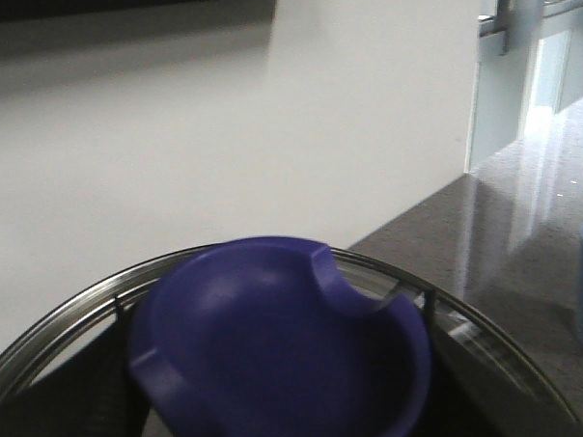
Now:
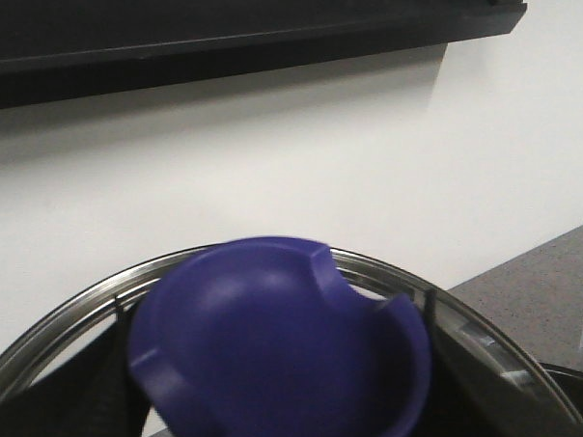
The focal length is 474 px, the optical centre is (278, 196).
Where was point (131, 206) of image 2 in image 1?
out of view
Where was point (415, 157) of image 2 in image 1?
[259, 132]
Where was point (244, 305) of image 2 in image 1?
moved
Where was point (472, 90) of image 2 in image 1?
[312, 55]
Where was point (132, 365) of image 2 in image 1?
on the gripper
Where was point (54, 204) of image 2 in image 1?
out of view
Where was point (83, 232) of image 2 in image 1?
out of view
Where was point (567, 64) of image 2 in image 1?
[407, 26]
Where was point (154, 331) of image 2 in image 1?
on the gripper
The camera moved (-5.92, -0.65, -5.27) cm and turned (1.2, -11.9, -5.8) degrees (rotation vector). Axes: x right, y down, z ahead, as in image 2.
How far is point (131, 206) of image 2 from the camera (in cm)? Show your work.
In image 1: out of view, so can't triangulate
Depth by eye ~ 33.9 cm
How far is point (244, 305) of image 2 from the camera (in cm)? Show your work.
In image 1: it moved, so can't triangulate
Depth by eye ~ 11.4 cm
